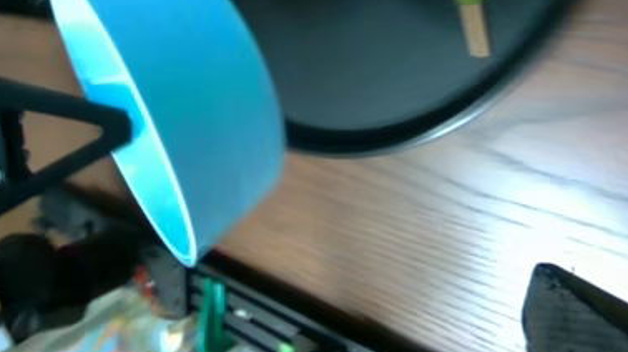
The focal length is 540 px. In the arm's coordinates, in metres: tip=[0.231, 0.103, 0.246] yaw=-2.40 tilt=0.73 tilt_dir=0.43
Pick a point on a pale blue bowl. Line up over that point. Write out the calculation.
Pale blue bowl: pixel (166, 60)
Going straight down, the gripper lands at: (570, 102)
Error right in the picture ≈ -0.071 m
Error up in the picture ≈ 0.035 m
Picture right, in the arm's axes = (cos(yaw), sin(yaw)) = (cos(-2.40), sin(-2.40)) = (-0.737, -0.675)
Picture up, in the arm's axes = (-sin(yaw), cos(yaw)) = (0.675, -0.737)
Move = error right × picture right + error up × picture up = -0.071 × (-0.737, -0.675) + 0.035 × (0.675, -0.737) = (0.076, 0.022) m
Goal = tip + move = (0.231, 0.103) + (0.076, 0.022) = (0.307, 0.125) m
Length of the move = √(0.076² + 0.022²) = 0.079 m
Lined up before moving (within 0.02 m)? 0.079 ≥ 0.02, so no
